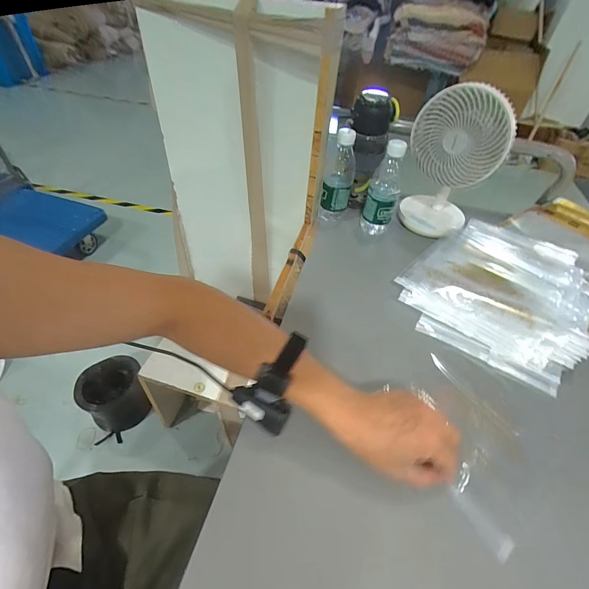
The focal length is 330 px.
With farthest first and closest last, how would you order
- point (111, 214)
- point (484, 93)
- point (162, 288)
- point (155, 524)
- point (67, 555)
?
point (111, 214), point (484, 93), point (155, 524), point (67, 555), point (162, 288)

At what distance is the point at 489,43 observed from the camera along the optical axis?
6.979 ft

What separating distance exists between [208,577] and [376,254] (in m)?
0.531

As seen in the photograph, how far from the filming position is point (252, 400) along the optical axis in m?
0.367

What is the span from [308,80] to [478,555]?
0.683 meters

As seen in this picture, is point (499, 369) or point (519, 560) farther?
point (499, 369)

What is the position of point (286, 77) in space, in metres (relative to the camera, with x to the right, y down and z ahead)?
(-0.014, -0.375, 0.564)

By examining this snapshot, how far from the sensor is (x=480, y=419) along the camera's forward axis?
0.414 metres

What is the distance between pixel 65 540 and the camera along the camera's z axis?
0.377m

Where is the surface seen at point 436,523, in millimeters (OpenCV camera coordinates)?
(151, 244, 346)

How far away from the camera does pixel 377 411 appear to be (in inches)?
13.24

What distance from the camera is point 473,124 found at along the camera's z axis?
520 millimetres

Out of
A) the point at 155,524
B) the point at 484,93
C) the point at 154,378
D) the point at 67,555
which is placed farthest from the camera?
the point at 154,378

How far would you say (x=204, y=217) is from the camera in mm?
1035

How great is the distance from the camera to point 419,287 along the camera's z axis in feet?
1.746

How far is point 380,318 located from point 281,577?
358 millimetres

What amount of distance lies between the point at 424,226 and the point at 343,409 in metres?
0.459

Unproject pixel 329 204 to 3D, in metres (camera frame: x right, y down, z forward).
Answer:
(0.070, -0.181, 0.659)

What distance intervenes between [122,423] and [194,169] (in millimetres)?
806

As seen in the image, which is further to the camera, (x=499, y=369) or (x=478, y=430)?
(x=499, y=369)

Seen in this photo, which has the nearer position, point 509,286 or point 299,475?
point 299,475

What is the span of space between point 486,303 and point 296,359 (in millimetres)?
328

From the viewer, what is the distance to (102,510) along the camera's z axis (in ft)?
1.427
